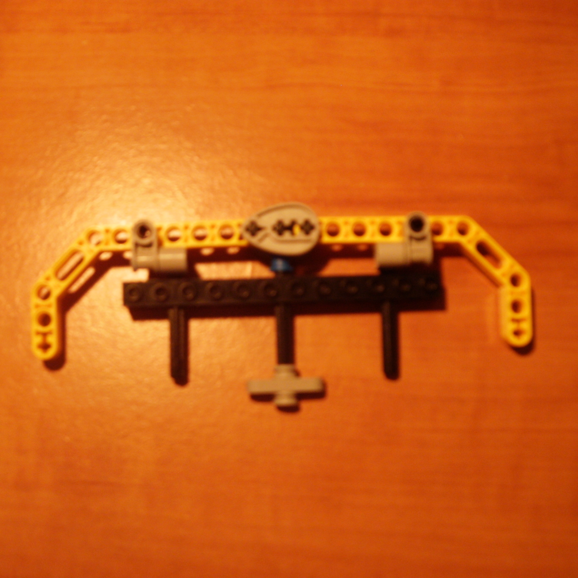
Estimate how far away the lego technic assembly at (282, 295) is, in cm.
23.4
